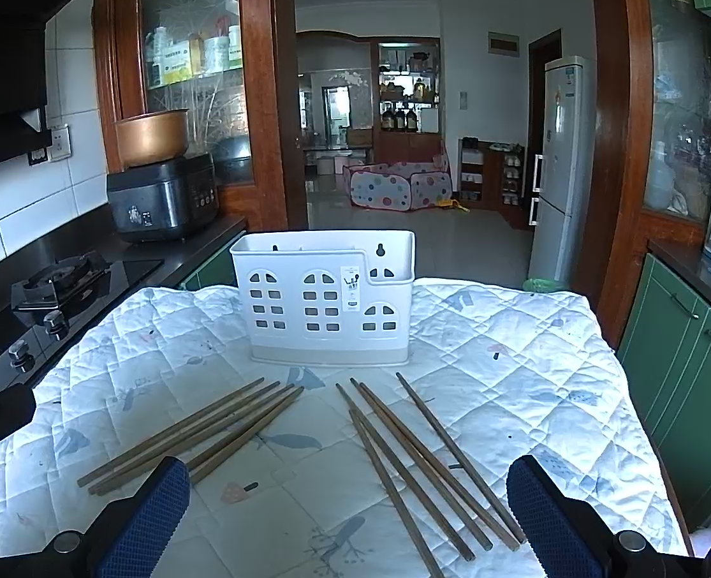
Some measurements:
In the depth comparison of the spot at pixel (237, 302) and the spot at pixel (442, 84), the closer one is the spot at pixel (237, 302).
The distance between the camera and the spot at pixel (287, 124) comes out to 119.4 centimetres.
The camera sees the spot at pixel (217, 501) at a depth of 27.9 centimetres.
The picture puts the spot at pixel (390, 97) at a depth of 463.6 centimetres.
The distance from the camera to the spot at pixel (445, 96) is 402.9 centimetres.
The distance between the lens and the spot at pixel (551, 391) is 39.2 centimetres.
